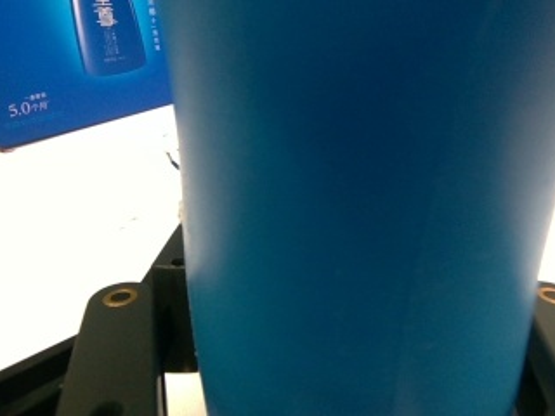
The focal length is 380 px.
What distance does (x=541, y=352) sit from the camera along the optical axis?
0.203 feet

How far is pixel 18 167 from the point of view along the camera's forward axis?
0.307 meters

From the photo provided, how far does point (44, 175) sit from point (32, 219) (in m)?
0.066

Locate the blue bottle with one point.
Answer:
(365, 200)

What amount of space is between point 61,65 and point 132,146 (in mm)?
101

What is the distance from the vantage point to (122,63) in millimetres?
384

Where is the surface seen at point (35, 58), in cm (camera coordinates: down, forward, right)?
(-13.0, 32.5, -20.9)

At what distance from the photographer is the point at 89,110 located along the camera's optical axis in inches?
14.81

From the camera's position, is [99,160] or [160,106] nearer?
[99,160]

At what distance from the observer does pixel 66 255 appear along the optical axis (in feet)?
0.678

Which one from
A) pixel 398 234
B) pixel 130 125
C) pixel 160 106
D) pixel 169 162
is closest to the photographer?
pixel 398 234

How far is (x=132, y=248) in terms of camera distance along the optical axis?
0.688 feet

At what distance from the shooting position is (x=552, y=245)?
202mm

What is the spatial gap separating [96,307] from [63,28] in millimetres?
352

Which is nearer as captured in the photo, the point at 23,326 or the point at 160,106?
the point at 23,326

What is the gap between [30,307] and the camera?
0.174 meters

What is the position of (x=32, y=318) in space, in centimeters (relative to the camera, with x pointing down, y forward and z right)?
(4.9, 16.8, -11.0)
